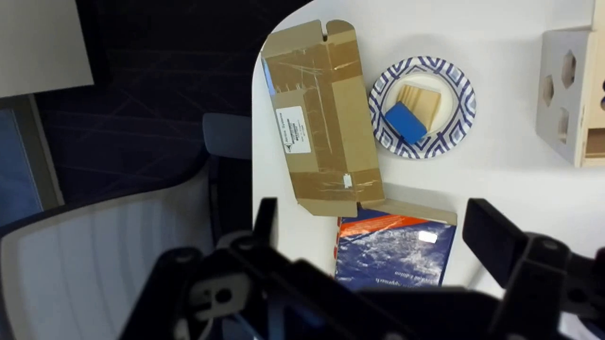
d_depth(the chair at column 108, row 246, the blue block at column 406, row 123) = 12.7 centimetres
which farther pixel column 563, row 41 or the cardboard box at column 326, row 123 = The cardboard box at column 326, row 123
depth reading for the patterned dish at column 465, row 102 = 49.0 centimetres
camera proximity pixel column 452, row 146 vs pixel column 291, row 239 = Pixel column 452, row 146
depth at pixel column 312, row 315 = 8.1 centimetres
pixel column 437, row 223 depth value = 54.9 centimetres
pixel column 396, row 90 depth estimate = 53.6 centimetres
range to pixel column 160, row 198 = 75.7 centimetres
